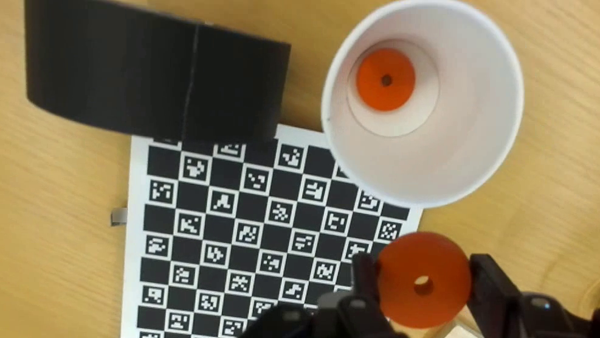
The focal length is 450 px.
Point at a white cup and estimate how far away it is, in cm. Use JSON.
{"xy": [468, 152], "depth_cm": 23.1}
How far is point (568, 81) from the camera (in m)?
0.296
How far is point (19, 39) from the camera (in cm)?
28.2
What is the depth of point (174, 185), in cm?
29.9
